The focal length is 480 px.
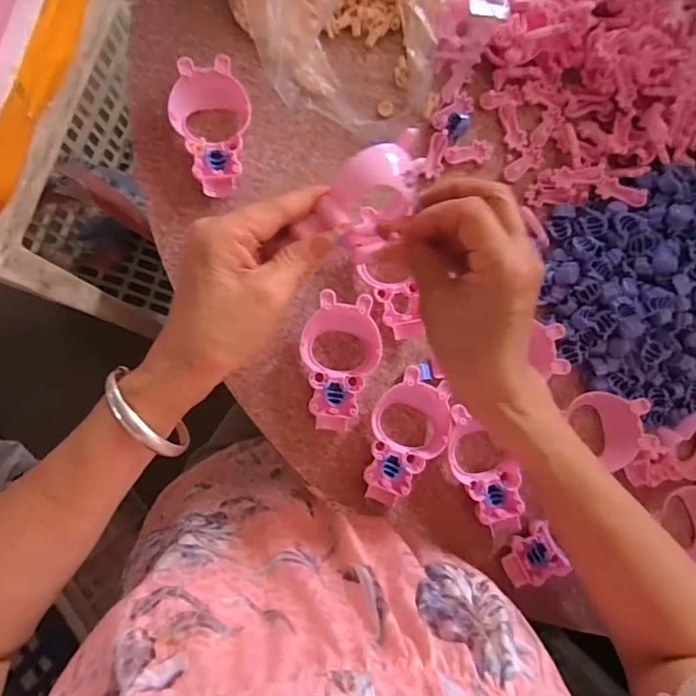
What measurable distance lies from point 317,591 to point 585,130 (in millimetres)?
425

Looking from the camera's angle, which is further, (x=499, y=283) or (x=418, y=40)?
(x=418, y=40)

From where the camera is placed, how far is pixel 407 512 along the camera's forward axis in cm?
38.3

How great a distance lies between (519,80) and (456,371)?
0.948ft

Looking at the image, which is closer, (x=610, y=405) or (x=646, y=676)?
(x=646, y=676)

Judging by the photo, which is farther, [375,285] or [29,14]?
[375,285]

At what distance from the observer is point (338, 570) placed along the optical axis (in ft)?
0.95

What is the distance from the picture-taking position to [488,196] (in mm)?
267

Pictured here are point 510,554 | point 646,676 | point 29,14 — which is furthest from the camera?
point 510,554

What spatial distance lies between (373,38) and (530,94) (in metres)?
0.14

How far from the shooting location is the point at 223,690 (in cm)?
19.3

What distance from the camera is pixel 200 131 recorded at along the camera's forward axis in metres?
0.39

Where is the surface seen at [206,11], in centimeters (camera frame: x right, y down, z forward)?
(-11.9, -28.2, 40.0)

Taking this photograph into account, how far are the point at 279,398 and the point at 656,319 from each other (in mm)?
309

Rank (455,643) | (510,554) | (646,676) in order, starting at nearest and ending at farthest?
(455,643)
(646,676)
(510,554)

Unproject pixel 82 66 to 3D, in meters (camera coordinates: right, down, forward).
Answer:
(-0.168, -0.178, 0.303)

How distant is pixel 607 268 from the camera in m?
0.39

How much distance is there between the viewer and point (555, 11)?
0.40 metres

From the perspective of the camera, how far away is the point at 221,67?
36.9 cm

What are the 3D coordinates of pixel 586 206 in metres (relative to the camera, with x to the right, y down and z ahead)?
(0.205, -0.122, 0.411)

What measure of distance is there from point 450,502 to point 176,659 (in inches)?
9.23

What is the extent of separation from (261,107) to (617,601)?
0.44 m

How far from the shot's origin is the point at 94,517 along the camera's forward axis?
28.0cm
